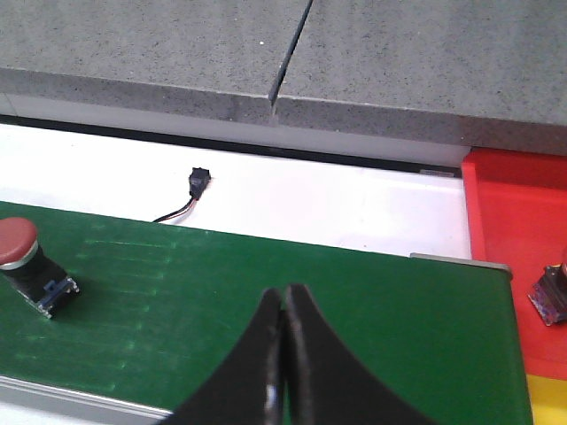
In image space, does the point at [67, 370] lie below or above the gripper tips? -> The point at [67, 370] appears below the gripper tips in the image.
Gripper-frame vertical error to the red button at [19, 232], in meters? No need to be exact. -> The TCP, moving up or down in the gripper's own frame to center on the red button at [19, 232], needs to go 0.05m down.
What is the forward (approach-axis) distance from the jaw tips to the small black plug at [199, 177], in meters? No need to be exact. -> 0.38m or so.
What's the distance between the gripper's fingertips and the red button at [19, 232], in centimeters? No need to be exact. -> About 24cm.
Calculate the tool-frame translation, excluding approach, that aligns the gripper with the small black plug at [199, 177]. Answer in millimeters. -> To center the small black plug at [199, 177] on the tool axis, the gripper moves 98mm left and 77mm down.
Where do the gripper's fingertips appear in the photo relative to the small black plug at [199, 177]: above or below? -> In the photo, the gripper's fingertips are below the small black plug at [199, 177].
